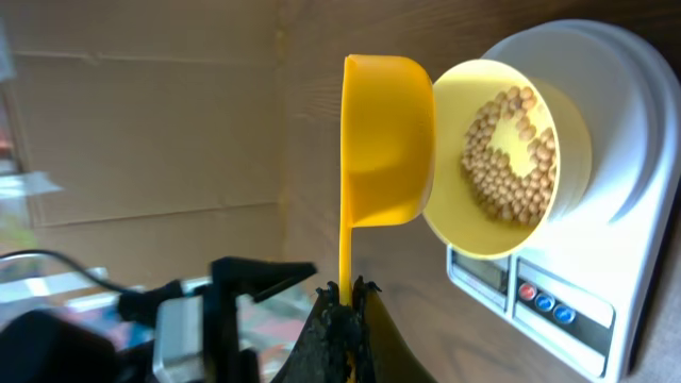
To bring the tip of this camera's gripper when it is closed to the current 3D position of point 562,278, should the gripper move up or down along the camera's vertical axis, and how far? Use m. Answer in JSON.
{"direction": "down", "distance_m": 0.024}

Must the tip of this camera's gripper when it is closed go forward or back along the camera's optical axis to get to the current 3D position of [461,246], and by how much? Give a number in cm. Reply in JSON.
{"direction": "forward", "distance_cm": 13.2}

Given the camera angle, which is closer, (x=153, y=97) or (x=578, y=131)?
(x=578, y=131)

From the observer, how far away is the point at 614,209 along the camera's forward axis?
0.182 m

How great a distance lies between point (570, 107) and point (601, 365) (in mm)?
161

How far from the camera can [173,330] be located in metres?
0.203

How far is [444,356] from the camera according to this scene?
0.384 meters

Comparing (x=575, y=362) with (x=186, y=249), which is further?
(x=186, y=249)

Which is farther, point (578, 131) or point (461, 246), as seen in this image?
point (461, 246)

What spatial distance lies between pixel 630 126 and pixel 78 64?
960 mm

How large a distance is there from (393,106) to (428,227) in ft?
1.006

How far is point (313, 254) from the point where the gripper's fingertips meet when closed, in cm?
71.7

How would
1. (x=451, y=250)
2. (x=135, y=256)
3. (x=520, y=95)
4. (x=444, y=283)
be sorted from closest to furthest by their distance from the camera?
(x=520, y=95)
(x=451, y=250)
(x=444, y=283)
(x=135, y=256)

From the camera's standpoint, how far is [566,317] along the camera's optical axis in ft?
0.745

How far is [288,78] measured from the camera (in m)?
0.862

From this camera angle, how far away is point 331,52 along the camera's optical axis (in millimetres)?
597

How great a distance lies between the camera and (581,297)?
0.216 metres

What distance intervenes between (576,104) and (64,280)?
42.59 inches

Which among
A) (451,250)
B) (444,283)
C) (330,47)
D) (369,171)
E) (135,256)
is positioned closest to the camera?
(369,171)

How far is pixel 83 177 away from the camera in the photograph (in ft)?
2.662

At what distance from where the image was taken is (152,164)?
862mm

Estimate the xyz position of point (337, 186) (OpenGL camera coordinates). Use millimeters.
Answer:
(1, 5, -624)

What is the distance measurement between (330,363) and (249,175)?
936mm

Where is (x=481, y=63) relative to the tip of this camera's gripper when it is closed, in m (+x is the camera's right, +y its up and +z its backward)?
(0.081, 0.106, -0.097)

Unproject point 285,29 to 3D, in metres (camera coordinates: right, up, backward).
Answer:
(-0.127, 0.394, -0.845)

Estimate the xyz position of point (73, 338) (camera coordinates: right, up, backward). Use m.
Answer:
(-0.173, -0.098, -0.224)

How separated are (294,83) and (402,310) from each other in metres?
0.578
